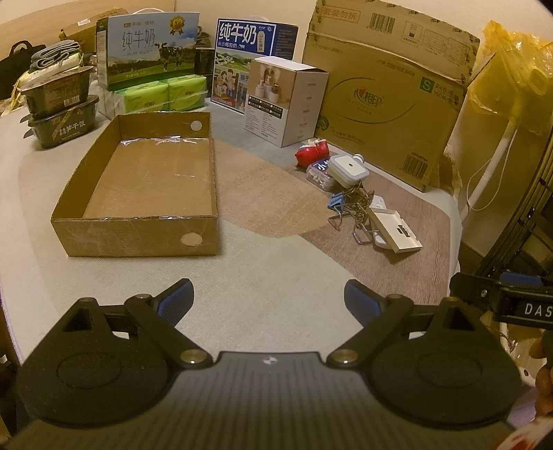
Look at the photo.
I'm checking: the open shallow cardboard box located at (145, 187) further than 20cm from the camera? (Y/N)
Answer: Y
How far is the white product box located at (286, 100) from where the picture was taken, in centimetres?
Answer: About 49.4cm from the camera.
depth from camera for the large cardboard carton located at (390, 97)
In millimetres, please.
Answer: About 471mm.
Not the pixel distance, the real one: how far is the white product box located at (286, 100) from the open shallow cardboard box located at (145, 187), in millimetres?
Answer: ~324mm
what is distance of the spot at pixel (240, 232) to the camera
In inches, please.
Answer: I'd estimate 13.8in.
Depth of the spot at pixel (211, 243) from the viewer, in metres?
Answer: About 0.298m.
